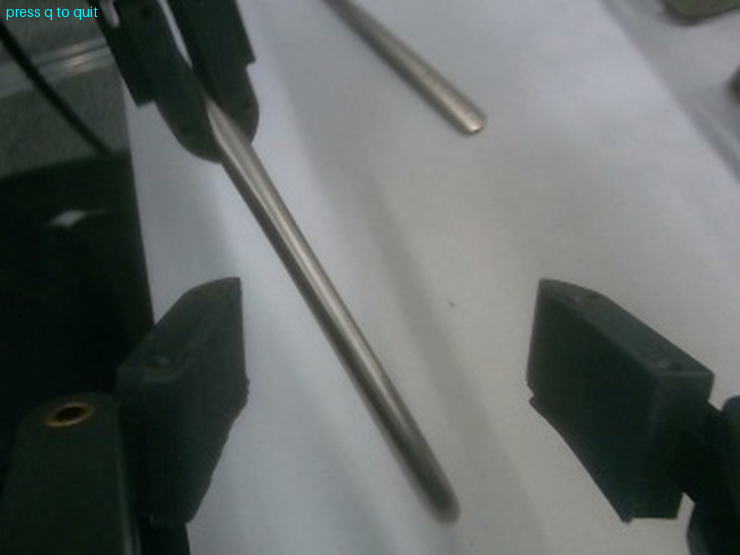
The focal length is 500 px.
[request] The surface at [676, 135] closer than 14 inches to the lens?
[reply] Yes.
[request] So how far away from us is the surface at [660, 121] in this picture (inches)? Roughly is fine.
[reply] 9
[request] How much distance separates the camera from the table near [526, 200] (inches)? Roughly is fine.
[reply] 8
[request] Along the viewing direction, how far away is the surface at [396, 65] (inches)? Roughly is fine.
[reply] 9
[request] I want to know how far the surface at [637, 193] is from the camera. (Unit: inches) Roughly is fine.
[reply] 8
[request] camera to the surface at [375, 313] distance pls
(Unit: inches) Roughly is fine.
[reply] 7
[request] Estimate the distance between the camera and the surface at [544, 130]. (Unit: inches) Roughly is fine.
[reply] 9
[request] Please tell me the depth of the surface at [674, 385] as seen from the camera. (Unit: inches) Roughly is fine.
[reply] 3
